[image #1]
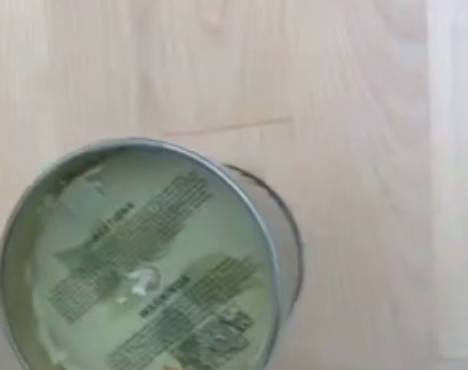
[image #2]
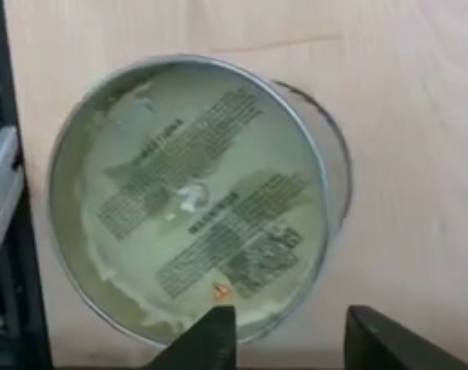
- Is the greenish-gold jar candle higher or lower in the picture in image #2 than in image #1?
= higher
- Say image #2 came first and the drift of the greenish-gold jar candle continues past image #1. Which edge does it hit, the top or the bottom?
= the bottom
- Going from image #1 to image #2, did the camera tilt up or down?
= down
